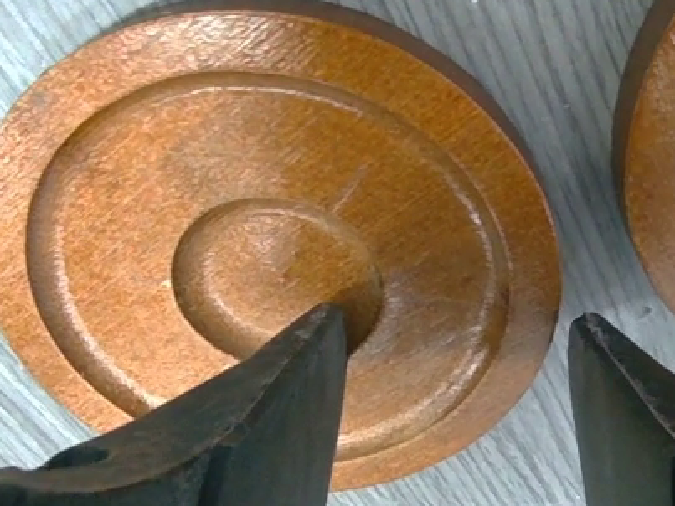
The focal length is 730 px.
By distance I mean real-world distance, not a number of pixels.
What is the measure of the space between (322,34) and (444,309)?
56 millimetres

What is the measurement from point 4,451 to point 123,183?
92mm

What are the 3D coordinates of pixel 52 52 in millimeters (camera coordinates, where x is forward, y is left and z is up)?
(134, 48, 35)

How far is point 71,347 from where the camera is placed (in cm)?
15.5

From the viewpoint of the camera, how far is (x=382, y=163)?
0.413 ft

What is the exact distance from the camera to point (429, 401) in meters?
0.150

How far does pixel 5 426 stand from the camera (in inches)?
7.33

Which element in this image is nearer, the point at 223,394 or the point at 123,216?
the point at 223,394

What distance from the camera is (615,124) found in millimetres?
125

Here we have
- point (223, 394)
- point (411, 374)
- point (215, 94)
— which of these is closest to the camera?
point (223, 394)

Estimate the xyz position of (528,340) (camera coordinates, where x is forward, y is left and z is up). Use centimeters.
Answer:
(14.0, -3.8, -1.7)

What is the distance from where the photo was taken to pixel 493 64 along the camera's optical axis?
12.5 cm

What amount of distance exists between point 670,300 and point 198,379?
0.316ft

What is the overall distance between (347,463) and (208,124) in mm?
79

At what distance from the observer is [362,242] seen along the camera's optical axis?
5.32 inches

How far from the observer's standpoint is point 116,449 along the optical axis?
0.082 meters

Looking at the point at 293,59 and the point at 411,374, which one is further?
the point at 411,374

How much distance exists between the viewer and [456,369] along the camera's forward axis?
14.5 cm

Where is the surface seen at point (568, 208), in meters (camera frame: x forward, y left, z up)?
(0.138, -0.046, 0.009)

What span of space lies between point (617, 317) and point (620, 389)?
61 mm

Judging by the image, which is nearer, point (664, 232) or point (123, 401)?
point (664, 232)

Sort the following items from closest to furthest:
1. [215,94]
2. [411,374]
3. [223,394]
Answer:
1. [223,394]
2. [215,94]
3. [411,374]

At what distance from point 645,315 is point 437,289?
49 mm
